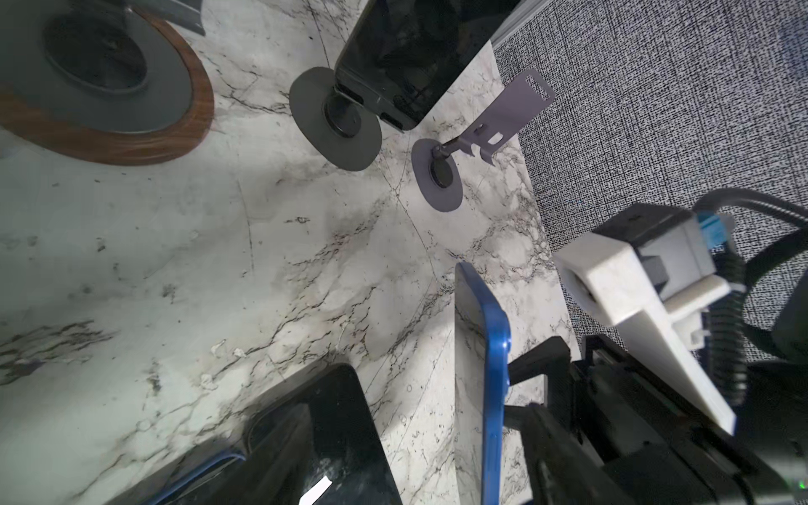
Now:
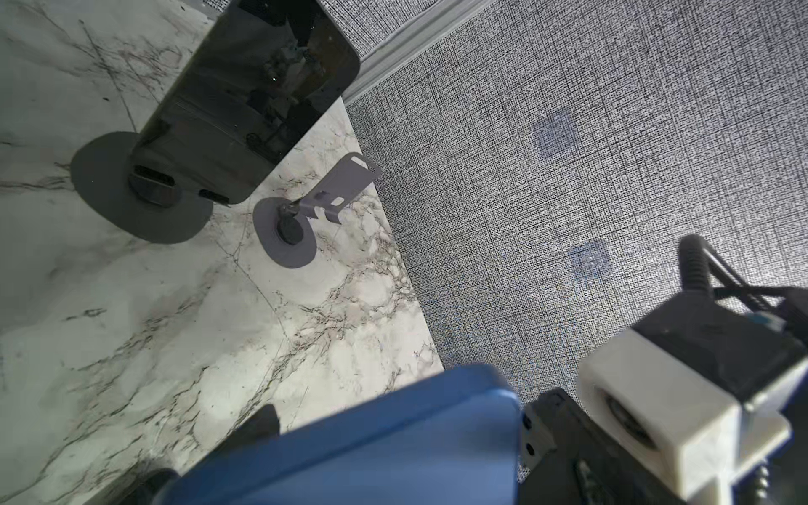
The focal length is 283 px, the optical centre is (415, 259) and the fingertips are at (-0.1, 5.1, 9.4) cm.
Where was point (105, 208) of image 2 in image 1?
[310, 134]
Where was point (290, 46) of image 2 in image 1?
out of view
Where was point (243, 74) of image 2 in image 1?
out of view
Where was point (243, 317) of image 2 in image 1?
[402, 249]
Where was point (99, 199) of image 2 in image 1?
[306, 126]
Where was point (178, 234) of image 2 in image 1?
[357, 163]
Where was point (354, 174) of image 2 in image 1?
[522, 100]
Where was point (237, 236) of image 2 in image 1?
[399, 173]
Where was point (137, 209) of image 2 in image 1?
[330, 137]
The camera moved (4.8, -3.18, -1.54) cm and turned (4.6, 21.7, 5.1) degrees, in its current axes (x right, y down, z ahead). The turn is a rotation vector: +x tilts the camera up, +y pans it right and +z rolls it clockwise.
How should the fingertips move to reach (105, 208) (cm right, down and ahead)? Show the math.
Same point in image 1: (310, 134)
Lens distortion: small, but non-square pixels can throw off triangulation
Depth ≈ 19.5 cm
Right of the camera ≈ -21.5 cm
Down from the camera ≈ -3.3 cm
From the fingertips = (right, down, depth) - fingertips = (-21.5, -3.3, 19.5) - (-0.1, 5.1, 9.4) = (-21.4, -8.4, 10.1) cm
Is that point where the fingertips would close? no
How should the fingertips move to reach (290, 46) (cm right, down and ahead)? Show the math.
Same point in image 1: out of view, so can't triangulate
Depth ≈ 16.3 cm
Right of the camera ≈ -7.3 cm
Down from the camera ≈ -11.5 cm
From the fingertips = (right, down, depth) - fingertips = (-7.3, -11.5, 16.3) - (-0.1, 5.1, 9.4) = (-7.2, -16.6, 6.9) cm
Is that point where the fingertips would close? no
